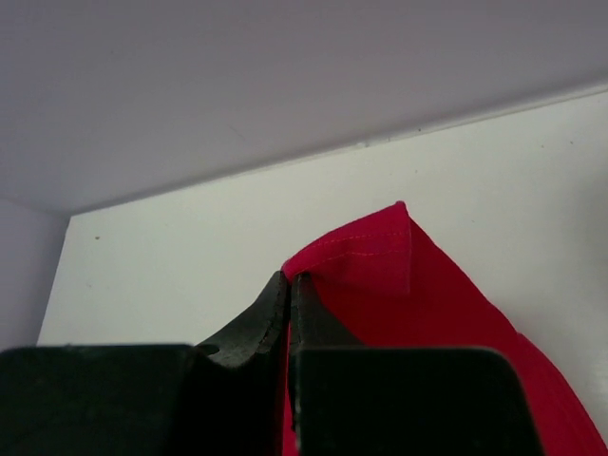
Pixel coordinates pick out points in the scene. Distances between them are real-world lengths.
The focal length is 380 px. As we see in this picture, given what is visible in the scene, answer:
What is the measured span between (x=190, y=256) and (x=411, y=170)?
29.1cm

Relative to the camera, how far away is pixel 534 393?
0.747 ft

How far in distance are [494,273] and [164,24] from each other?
297 mm

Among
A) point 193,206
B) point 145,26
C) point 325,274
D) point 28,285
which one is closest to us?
point 325,274

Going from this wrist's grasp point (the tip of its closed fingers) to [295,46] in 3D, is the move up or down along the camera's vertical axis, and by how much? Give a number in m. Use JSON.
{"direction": "up", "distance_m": 0.152}

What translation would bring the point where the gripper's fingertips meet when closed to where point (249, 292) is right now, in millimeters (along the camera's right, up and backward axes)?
(-56, -47, -256)

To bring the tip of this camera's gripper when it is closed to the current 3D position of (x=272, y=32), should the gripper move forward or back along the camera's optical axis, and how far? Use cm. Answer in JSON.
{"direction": "forward", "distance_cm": 11.0}

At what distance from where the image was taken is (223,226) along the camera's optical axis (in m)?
0.460

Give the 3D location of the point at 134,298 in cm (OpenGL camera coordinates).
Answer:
(-23.6, -9.4, -51.5)

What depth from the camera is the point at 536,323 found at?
10.07 inches

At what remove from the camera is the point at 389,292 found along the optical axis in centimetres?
15.0

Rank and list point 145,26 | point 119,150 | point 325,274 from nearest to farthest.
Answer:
point 325,274 < point 145,26 < point 119,150

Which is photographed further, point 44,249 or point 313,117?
point 44,249

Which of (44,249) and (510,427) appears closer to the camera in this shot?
(510,427)

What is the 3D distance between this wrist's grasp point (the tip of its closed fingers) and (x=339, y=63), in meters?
0.199

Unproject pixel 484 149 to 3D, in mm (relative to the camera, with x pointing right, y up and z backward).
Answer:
(151, 68, -314)

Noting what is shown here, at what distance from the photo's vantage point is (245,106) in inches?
13.49

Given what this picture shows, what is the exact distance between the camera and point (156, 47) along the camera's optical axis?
0.279 metres

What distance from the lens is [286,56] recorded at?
279mm

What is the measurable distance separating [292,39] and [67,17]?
0.156m

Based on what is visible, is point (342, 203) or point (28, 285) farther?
point (28, 285)

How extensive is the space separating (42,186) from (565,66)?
669 millimetres

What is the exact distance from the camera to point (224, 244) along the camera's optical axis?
17.68 inches

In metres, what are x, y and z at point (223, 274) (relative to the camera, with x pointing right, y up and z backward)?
(-0.095, -0.050, -0.434)

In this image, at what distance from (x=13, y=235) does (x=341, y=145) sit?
62.0 cm

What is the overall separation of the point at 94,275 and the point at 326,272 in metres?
0.566

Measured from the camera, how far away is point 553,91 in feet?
0.966
